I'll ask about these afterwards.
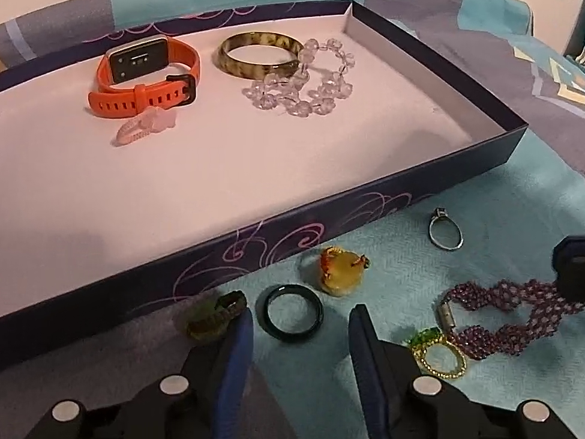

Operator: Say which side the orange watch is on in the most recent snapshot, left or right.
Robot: left
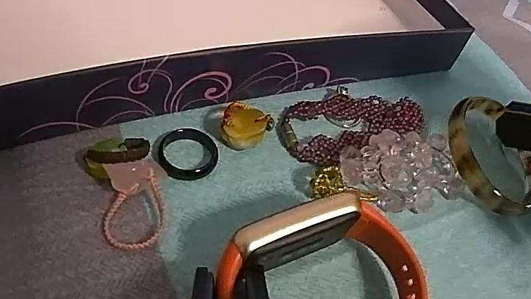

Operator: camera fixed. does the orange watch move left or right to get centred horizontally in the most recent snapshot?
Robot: left
